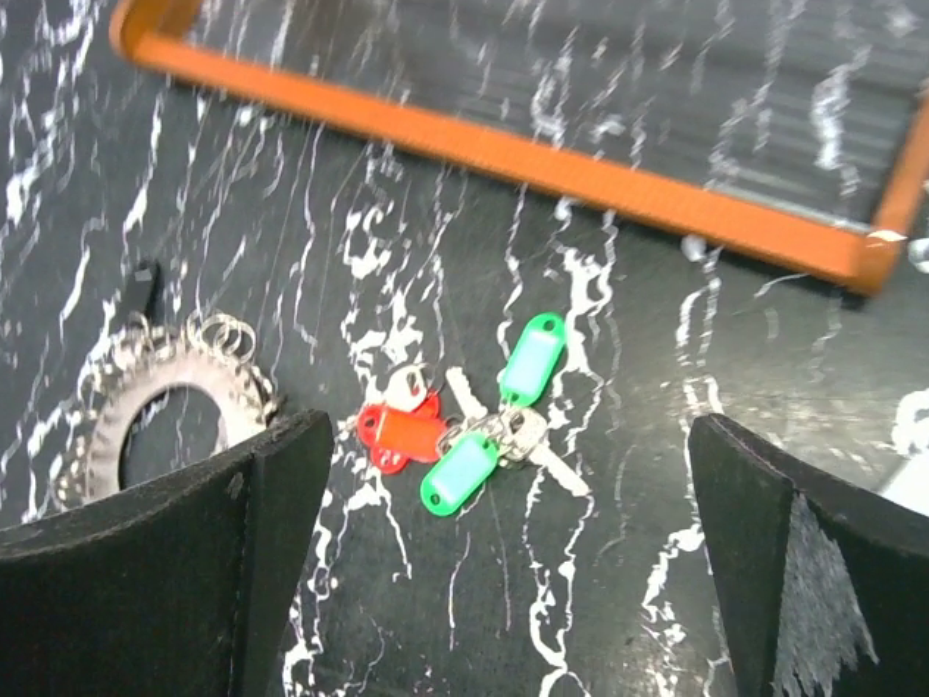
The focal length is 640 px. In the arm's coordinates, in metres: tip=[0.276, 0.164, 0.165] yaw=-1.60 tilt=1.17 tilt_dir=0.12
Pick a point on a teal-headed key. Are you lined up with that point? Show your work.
Teal-headed key: pixel (543, 340)
Going straight down, the gripper lands at: (633, 473)
Error right in the image ~ -0.040 m
Error up in the image ~ 0.065 m
Image right, in the arm's axes = (cos(yaw), sin(yaw)) = (cos(-1.60), sin(-1.60)) = (-0.029, -1.000)
Image up, in the arm's axes = (-sin(yaw), cos(yaw)) = (1.000, -0.029)
Move = error right * image right + error up * image up = -0.040 * (-0.029, -1.000) + 0.065 * (1.000, -0.029) = (0.066, 0.038) m
Target = tip + move = (0.276, 0.164) + (0.066, 0.038) = (0.342, 0.202) m
Length of the move = sqrt(0.066**2 + 0.038**2) = 0.076 m
Lined up (within 0.02 m)? 0.076 >= 0.02, so no
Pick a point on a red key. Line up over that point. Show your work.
Red key: pixel (396, 431)
Going straight down, the gripper lands at: (633, 473)
Error right in the image ~ -0.117 m
Error up in the image ~ 0.024 m
Image right, in the arm's axes = (cos(yaw), sin(yaw)) = (cos(-1.60), sin(-1.60)) = (-0.029, -1.000)
Image up, in the arm's axes = (-sin(yaw), cos(yaw)) = (1.000, -0.029)
Move = error right * image right + error up * image up = -0.117 * (-0.029, -1.000) + 0.024 * (1.000, -0.029) = (0.027, 0.116) m
Target = tip + move = (0.276, 0.164) + (0.027, 0.116) = (0.303, 0.280) m
Length of the move = sqrt(0.027**2 + 0.116**2) = 0.119 m
Already lined up (within 0.02 m)? 0.119 >= 0.02, so no
